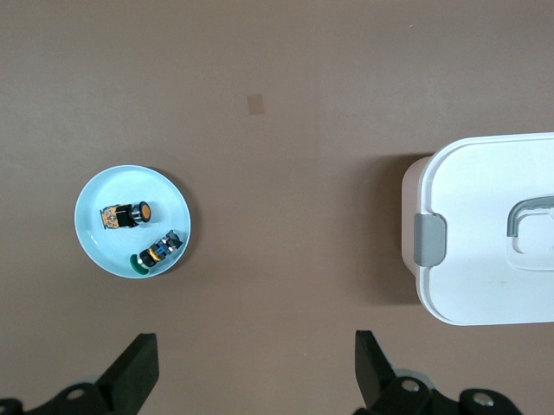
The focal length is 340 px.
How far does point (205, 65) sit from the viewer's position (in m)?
0.513

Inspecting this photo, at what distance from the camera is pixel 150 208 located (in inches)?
21.55

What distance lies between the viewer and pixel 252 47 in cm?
50.9

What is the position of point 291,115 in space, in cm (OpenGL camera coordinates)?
(1.8, 15.0, -52.5)

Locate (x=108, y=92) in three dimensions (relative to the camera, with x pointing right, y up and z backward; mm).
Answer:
(-267, 185, -519)

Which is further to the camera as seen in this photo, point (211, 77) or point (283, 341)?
point (283, 341)

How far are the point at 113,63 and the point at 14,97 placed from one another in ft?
0.549

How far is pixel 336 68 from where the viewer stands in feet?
1.687

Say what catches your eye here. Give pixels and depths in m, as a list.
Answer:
- orange switch (126, 215): 0.518 m

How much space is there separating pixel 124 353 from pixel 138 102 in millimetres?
480

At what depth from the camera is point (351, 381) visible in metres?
0.601

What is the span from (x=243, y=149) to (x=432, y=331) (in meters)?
0.453

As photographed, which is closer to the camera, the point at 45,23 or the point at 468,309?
the point at 468,309

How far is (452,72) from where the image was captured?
0.515 metres

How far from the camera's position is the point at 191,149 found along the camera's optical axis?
534mm

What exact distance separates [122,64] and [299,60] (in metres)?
0.273

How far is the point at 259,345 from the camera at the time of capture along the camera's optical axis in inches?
23.19
